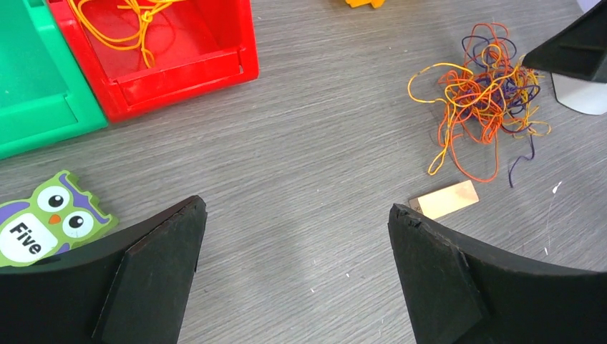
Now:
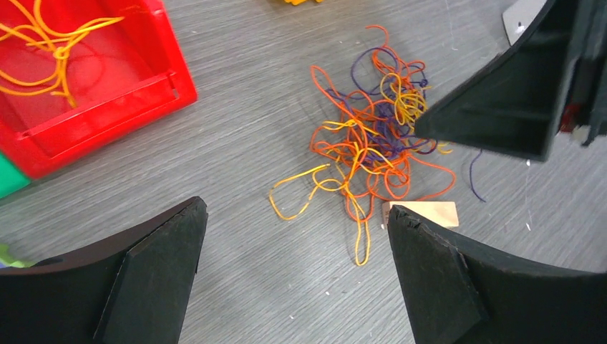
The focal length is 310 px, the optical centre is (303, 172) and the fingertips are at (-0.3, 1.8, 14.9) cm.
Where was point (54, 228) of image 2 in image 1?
[117, 170]
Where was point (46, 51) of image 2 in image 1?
[132, 14]
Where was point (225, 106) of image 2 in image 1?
[277, 89]
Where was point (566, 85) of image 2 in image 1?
out of view
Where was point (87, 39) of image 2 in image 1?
[166, 9]
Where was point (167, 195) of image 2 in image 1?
[217, 159]
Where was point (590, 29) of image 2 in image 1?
out of view
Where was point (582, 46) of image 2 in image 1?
out of view
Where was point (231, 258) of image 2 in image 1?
[265, 226]
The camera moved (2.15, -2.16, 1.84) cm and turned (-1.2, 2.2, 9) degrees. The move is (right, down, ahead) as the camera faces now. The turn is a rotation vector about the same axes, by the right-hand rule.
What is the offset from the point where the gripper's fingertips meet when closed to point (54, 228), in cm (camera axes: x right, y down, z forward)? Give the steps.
Match in image 1: (117, 170)
Lens distortion: small
Corrected for the turn = (117, 170) rotated by (1.2, -2.2, -9) degrees = (102, 194)
Disparity in x = 102 - 54 = 48 px
Pixels from centre = 102 - 303 = -201 px
Depth = (focal length * move right - pixels from centre * move ahead) / disparity = (310 * 2.15 - (-201) * 1.84) / 48 = (666.5 - (-369.84)) / 48 = 1036.34 / 48 = 21.6 cm
Right of the camera ~ -17.5 cm
Down from the camera ~ 3.9 cm
Offset = (right, down, depth) - fingertips = (-17.5, 3.9, 21.6) - (-0.3, 1.8, 14.9) = (-17.2, 2.1, 6.7) cm
If I closed now, would that point be between the fingertips? no
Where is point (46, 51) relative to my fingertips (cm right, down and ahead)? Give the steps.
Match in image 1: (132, 14)
Lens distortion: small
Corrected for the turn = (132, 14) rotated by (1.2, -2.2, -9) degrees = (90, 33)
Disparity in x = 90 - 46 = 44 px
Pixels from centre = 90 - 303 = -213 px
Depth = (focal length * move right - pixels from centre * move ahead) / disparity = (310 * 2.15 - (-213) * 1.84) / 44 = (666.5 - (-391.92)) / 44 = 1058.42 / 44 = 24.1 cm
Right of the camera ~ -20.3 cm
Down from the camera ~ -9.5 cm
Offset = (right, down, depth) - fingertips = (-20.3, -9.5, 24.1) - (-0.3, 1.8, 14.9) = (-20.0, -11.3, 9.2) cm
If I closed now, would that point be between the fingertips? no
